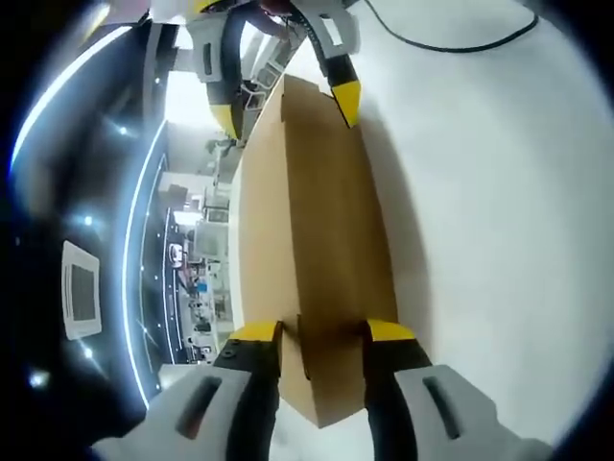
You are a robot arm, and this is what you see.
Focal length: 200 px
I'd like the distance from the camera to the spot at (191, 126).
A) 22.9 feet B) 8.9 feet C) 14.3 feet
C
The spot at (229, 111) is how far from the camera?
0.4 feet
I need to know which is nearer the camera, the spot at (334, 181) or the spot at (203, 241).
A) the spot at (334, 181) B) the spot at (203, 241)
A
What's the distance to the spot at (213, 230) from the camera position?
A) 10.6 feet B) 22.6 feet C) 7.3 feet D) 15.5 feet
C
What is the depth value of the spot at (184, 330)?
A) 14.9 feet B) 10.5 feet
A
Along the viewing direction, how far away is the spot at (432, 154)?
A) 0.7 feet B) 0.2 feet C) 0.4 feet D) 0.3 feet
C
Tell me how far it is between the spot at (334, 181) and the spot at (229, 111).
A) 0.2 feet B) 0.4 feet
B
